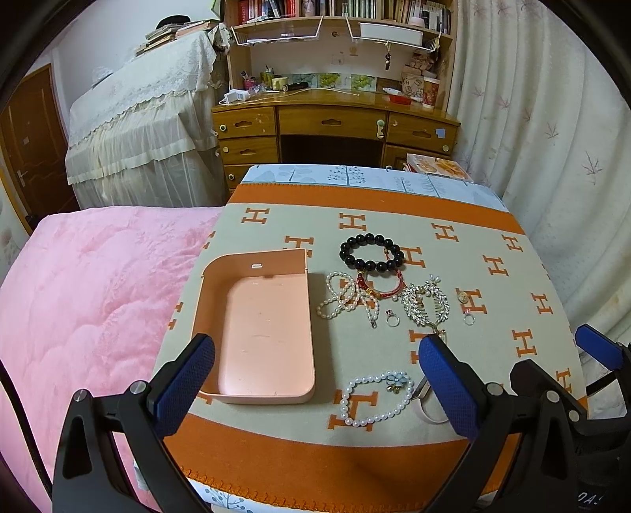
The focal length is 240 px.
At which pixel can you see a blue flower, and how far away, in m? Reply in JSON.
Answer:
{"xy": [397, 379], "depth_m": 0.232}

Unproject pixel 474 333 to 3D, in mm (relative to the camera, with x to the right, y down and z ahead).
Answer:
(215, 87, 265)

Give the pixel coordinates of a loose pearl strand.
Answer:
[343, 296]

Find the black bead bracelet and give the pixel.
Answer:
[371, 252]

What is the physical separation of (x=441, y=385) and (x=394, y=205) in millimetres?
411

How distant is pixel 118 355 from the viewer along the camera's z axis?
0.36 meters

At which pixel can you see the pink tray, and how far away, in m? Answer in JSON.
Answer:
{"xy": [256, 336], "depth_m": 0.275}

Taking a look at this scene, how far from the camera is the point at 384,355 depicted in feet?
0.84

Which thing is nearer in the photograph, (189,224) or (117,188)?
(189,224)

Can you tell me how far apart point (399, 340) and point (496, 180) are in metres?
0.80

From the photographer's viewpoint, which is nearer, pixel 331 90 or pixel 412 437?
pixel 412 437

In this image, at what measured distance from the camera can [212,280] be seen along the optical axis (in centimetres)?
29.7

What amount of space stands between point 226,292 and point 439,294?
296 mm

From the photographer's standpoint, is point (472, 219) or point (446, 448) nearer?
point (446, 448)

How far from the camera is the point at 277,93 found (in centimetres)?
107.4

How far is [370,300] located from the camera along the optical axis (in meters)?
0.31

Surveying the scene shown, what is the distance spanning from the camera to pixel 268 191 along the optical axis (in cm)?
48.0

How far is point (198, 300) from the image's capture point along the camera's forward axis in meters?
0.26

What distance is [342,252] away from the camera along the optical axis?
1.143ft

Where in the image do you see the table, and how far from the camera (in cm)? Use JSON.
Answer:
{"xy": [394, 458], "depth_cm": 17.9}

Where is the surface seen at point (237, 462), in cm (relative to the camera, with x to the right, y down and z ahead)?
(-7.8, 19.7, 17.8)

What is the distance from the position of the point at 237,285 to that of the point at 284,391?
0.518 feet

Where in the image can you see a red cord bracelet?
[381,283]
